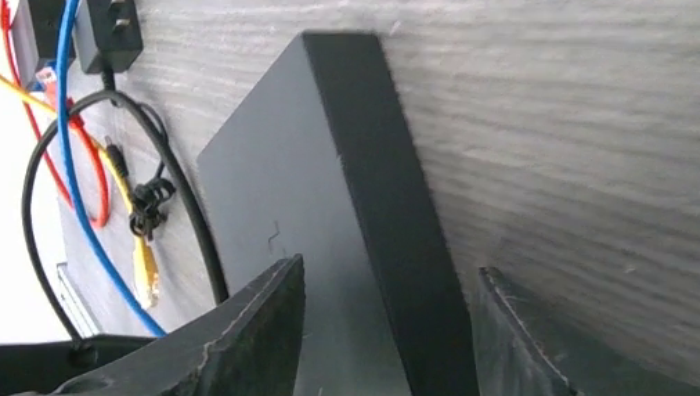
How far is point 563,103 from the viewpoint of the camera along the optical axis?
0.403 ft

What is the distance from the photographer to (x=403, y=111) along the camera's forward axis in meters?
0.168

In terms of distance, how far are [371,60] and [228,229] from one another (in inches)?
3.53

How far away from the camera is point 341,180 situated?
15.2 centimetres

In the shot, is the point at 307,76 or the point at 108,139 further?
the point at 108,139

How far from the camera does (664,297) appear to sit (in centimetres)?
11.0

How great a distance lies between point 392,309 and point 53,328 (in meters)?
0.820

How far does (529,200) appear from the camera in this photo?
13.5cm

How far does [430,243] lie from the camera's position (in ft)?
0.515

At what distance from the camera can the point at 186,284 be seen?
366mm

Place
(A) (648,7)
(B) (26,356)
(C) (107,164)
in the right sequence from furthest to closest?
1. (C) (107,164)
2. (B) (26,356)
3. (A) (648,7)

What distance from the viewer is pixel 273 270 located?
0.445 ft

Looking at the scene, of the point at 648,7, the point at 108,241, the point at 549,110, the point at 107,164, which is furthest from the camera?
the point at 108,241

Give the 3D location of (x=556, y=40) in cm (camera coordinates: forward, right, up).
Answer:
(12.2, 4.3, 3.3)

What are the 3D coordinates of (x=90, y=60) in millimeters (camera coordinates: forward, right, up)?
(364, -152, 81)

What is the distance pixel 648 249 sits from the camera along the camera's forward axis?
0.366 feet

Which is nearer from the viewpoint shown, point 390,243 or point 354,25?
point 390,243

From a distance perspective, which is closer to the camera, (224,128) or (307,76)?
(307,76)

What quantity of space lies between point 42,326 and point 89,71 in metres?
0.572

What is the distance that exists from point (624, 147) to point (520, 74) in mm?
30

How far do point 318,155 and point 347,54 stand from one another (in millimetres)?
29

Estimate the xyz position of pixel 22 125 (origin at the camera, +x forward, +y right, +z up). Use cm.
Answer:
(75.1, -39.4, 8.8)

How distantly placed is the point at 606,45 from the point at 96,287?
1.947 feet
